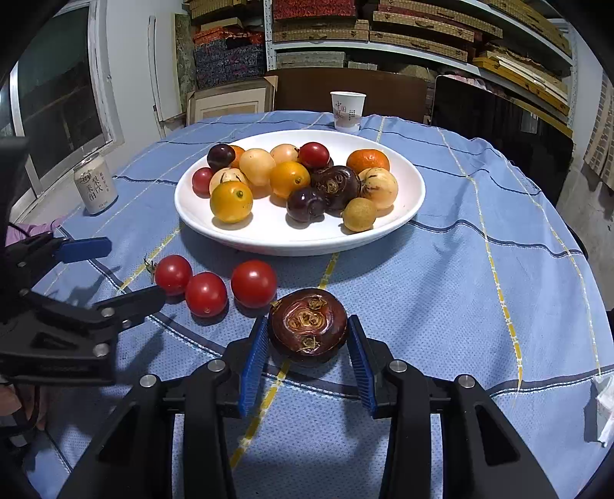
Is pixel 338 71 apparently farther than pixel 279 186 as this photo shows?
Yes

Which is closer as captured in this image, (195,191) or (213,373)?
(213,373)

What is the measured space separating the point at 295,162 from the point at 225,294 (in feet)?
0.45

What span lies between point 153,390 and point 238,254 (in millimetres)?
141

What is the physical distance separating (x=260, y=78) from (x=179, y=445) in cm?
150.6

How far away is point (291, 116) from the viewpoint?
0.53m

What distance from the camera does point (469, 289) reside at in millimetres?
155

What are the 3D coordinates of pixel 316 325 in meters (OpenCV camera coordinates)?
(0.004, 0.030, 0.111)

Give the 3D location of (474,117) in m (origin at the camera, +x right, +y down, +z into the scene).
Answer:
(1.950, -1.696, 1.864)

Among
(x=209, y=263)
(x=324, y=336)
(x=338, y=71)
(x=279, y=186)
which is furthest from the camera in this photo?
(x=338, y=71)

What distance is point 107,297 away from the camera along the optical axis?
0.16m

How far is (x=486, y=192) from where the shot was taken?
252mm

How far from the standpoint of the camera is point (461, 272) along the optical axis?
0.17 meters

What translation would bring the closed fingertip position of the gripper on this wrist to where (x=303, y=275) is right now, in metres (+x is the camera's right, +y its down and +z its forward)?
(-0.005, -0.026, 0.046)

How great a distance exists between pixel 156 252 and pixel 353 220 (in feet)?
0.60

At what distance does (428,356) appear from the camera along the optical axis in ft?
0.41

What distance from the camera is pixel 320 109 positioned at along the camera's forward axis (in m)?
1.11

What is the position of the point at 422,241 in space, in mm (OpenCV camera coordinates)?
(103, -19, 197)

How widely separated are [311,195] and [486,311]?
0.17 meters

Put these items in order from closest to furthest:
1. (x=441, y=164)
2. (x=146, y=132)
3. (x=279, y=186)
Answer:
(x=279, y=186) < (x=441, y=164) < (x=146, y=132)

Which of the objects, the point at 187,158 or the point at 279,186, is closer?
the point at 279,186

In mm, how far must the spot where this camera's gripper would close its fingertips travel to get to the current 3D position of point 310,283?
46

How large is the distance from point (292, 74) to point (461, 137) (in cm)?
103.7

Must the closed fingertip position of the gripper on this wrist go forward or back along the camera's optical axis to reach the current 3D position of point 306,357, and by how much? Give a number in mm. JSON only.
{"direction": "back", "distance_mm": 24}

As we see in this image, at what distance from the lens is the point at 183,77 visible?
3.549ft

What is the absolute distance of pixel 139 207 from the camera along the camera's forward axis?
25.9 cm

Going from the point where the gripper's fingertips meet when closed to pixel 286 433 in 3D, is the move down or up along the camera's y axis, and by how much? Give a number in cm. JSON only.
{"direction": "down", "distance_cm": 5.3}
